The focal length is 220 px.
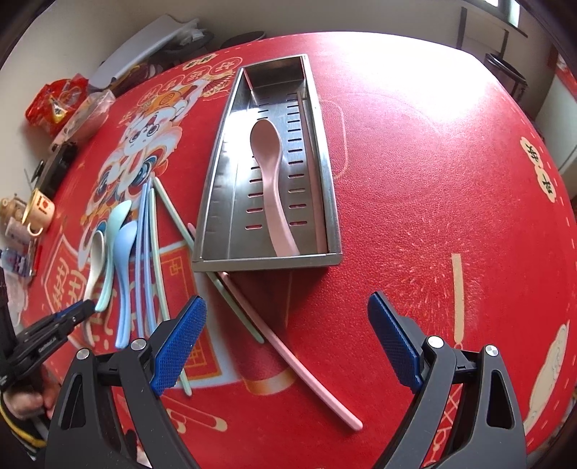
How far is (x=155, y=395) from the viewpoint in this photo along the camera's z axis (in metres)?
0.048

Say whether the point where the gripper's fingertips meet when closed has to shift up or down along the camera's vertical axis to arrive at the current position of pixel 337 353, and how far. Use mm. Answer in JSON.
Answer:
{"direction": "down", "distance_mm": 42}

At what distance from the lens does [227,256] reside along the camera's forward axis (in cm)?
17.7

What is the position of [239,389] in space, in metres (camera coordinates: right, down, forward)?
(-0.034, 0.114, 0.140)

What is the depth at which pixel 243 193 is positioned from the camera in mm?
201

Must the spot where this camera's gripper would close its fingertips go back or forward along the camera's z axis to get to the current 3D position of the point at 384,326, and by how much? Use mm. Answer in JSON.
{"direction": "back", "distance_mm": 39}

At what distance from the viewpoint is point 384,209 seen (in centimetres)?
16.8

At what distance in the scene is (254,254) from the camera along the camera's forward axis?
0.579 feet

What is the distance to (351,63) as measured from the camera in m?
0.261

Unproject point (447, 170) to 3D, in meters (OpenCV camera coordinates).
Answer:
(0.159, -0.067, 0.168)

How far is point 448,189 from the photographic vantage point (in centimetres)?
16.1

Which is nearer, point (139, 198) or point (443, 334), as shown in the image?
point (443, 334)

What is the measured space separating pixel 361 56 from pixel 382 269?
0.358 m

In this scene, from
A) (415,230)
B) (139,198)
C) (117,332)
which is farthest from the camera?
(139,198)

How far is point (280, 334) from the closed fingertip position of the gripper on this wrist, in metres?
0.039

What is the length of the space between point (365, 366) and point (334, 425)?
0.052m

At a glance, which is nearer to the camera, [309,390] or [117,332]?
[309,390]

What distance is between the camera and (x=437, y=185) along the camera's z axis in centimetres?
16.5

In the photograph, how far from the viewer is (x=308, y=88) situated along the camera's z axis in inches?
7.34

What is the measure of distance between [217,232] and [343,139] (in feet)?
0.493

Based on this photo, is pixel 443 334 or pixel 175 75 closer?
pixel 443 334

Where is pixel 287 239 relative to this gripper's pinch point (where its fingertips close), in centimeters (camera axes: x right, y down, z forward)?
(0.1, -3.7, 2.2)

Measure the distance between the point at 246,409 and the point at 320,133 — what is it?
8.75 inches

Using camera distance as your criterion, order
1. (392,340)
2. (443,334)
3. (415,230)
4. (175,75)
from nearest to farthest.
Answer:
(392,340) → (443,334) → (415,230) → (175,75)

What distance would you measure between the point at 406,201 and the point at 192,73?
0.504m

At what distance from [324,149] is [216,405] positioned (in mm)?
217

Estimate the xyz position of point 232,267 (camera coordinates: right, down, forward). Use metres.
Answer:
(-0.032, 0.017, 0.133)
